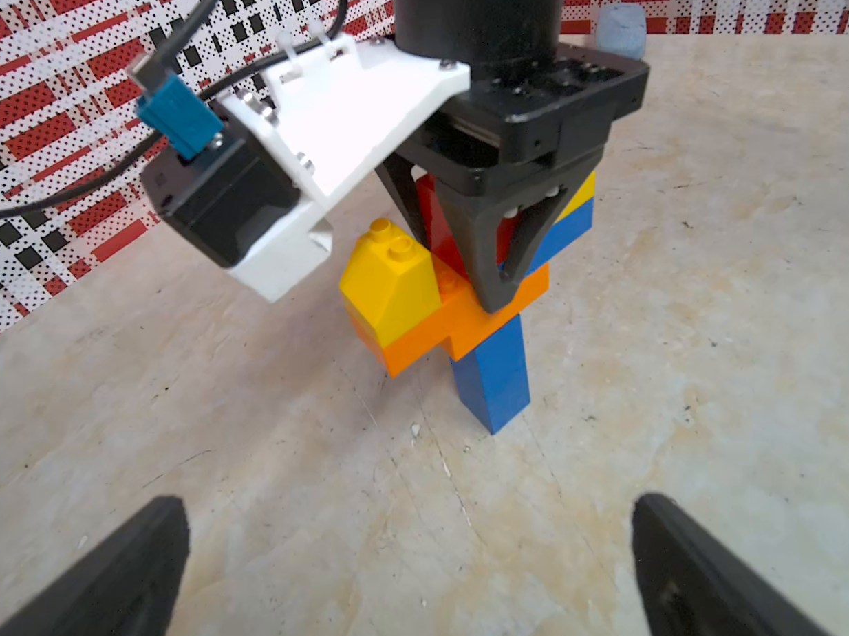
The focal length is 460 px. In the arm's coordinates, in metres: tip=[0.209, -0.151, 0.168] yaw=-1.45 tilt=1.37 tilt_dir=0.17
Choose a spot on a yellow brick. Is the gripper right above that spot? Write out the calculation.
Yellow brick: at (390, 285)
Going straight down, the gripper lands: below the image
Error right in the image ~ -0.010 m
Error up in the image ~ 0.087 m
Image right, in the arm's axes = (cos(yaw), sin(yaw)) = (cos(-1.45), sin(-1.45)) = (0.121, -0.993)
Image up, in the arm's axes = (-sin(yaw), cos(yaw)) = (0.993, 0.121)
Move = error right * image right + error up * image up = -0.010 * (0.121, -0.993) + 0.087 * (0.993, 0.121) = (0.085, 0.020) m
New position = tip + move = (0.209, -0.151) + (0.085, 0.020) = (0.294, -0.131) m
Length of the move = sqrt(0.085**2 + 0.020**2) = 0.087 m
Lined up (within 0.02 m)? 0.087 >= 0.02, so no
